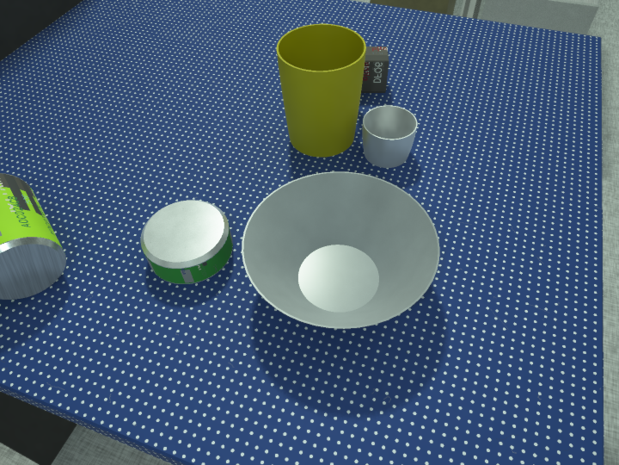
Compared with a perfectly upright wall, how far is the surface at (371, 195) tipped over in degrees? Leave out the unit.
38

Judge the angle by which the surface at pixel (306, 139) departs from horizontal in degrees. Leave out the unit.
86

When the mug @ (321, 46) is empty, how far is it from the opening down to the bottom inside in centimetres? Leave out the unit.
11.3

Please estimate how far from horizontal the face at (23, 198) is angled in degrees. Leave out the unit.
53

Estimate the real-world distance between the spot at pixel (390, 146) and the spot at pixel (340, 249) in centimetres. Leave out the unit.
13.3

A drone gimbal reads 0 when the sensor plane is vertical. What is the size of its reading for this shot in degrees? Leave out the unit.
51

